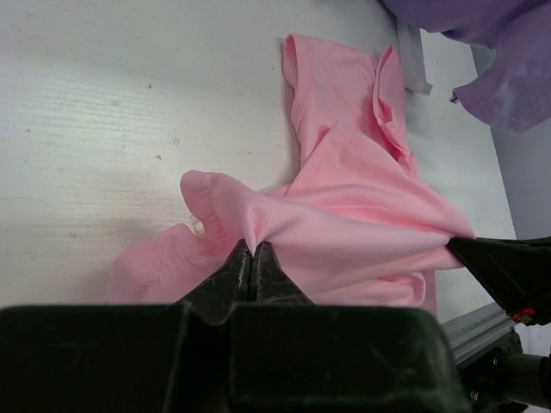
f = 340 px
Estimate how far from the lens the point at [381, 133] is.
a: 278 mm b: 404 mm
b
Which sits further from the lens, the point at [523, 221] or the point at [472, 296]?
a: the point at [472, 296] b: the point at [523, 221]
b
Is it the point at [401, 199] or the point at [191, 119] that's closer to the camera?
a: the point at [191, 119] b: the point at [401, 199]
a
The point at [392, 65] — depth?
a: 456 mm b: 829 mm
a
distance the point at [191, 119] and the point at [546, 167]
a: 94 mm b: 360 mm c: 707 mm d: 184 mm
c
